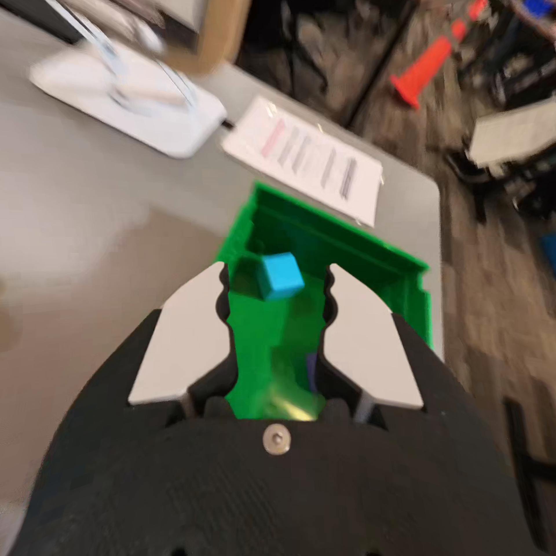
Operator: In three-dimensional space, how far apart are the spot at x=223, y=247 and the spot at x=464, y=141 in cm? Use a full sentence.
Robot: The vector from the spot at x=223, y=247 to the spot at x=464, y=141 has a length of 312.4 cm.
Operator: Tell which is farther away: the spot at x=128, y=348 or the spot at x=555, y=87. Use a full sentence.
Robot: Comparing the spot at x=128, y=348 with the spot at x=555, y=87, the object at greater depth is the spot at x=555, y=87.
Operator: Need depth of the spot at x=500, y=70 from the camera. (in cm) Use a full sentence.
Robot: The camera sees the spot at x=500, y=70 at a depth of 312.5 cm.
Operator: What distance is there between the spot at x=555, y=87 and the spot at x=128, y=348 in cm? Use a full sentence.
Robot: The estimated distance from the spot at x=128, y=348 to the spot at x=555, y=87 is 491.9 cm.
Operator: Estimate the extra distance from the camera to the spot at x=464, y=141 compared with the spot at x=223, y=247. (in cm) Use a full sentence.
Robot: How much farther the spot at x=464, y=141 is than the spot at x=223, y=247 from the camera: 211.1 cm.
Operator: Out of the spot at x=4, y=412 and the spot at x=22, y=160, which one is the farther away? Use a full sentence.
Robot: When the spot at x=4, y=412 and the spot at x=22, y=160 are compared by camera distance, the farther is the spot at x=22, y=160.
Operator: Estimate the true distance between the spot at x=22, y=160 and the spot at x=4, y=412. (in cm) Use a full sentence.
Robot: The straight-line distance between the spot at x=22, y=160 and the spot at x=4, y=412 is 27.5 cm.
